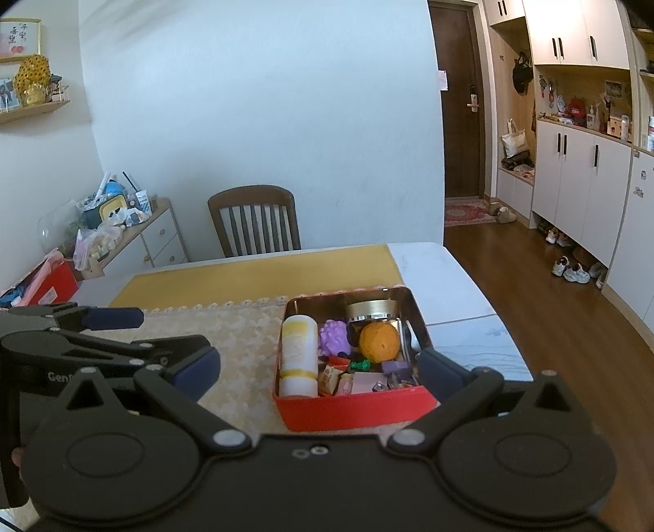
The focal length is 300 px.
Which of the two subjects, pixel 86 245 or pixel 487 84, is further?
pixel 487 84

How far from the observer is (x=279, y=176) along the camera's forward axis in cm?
126.5

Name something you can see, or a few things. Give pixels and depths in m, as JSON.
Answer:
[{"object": "pale wall", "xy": [262, 102], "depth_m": 1.089}, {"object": "wood floor", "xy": [552, 295], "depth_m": 1.487}, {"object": "dark door", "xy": [460, 102], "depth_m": 2.349}, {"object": "wooden chair", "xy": [256, 219], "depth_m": 1.322}, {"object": "cluttered dresser", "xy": [160, 237], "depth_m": 1.189}]

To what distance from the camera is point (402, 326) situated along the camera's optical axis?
0.378m

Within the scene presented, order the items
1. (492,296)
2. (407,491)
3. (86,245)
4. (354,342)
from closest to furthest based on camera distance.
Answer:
1. (407,491)
2. (354,342)
3. (86,245)
4. (492,296)

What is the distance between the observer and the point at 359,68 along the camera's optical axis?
1016 millimetres

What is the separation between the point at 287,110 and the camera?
1.111m

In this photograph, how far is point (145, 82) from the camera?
0.982 meters

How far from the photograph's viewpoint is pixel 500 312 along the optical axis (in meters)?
1.472

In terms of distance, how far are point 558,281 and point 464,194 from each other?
1.572 meters

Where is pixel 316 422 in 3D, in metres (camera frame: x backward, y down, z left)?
(-0.308, 0.156, 0.004)

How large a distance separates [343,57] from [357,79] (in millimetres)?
112

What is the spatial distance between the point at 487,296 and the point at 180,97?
1908mm

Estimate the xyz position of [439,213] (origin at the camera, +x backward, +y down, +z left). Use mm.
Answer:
(-1360, -319, -571)

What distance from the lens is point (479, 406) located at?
0.067 metres

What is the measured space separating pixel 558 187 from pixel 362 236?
1.672 m

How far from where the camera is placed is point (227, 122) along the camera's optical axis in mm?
1126

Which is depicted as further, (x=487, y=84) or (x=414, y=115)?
(x=487, y=84)
